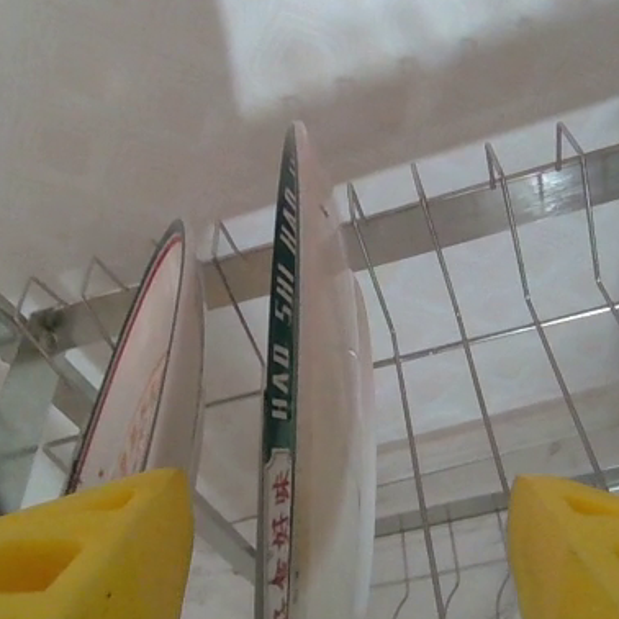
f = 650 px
Fingertips to the dish rack at (x=595, y=169): how far (m)? Return JSON.
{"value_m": 0.223}

Fingertips to the sunburst plate at (x=143, y=365): how far (m)? Return JSON.
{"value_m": 0.171}

